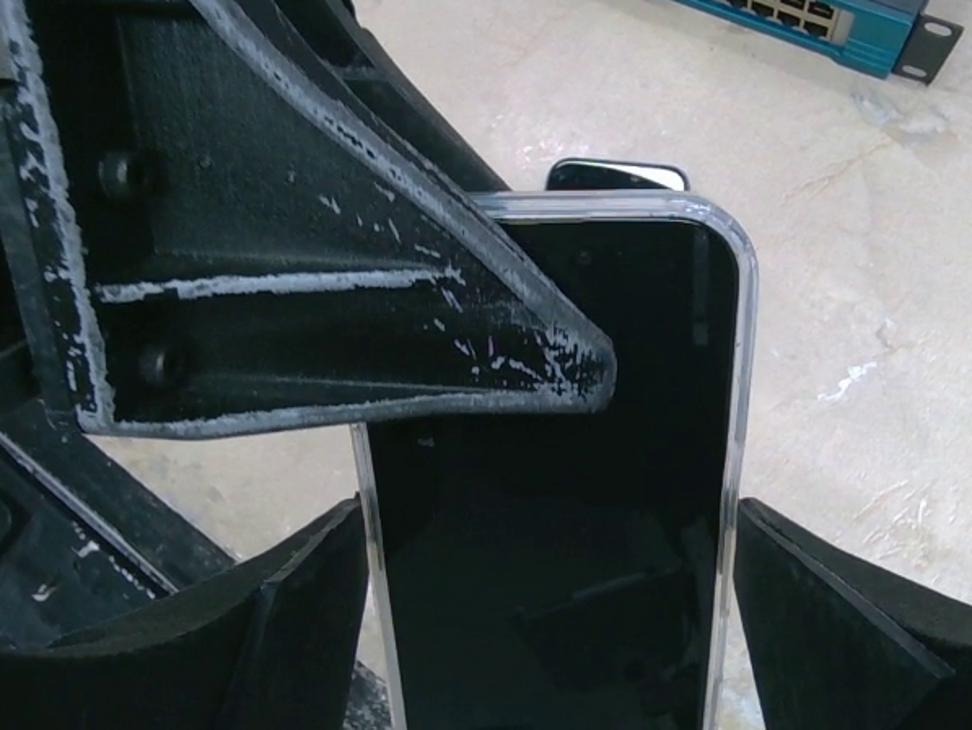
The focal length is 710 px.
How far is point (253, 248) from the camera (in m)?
0.11
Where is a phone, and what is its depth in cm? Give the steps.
Position in the image: (549, 518)
Edge pixels: (357, 461), (739, 461)
Size in pixels = 739 - 357 = 382 px
Real size ≈ 7.1 cm
Distance = focal length * real size / size in pixels = 710 * 7.1 / 382 = 13.2 cm
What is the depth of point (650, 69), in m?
0.37
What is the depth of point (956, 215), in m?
0.33
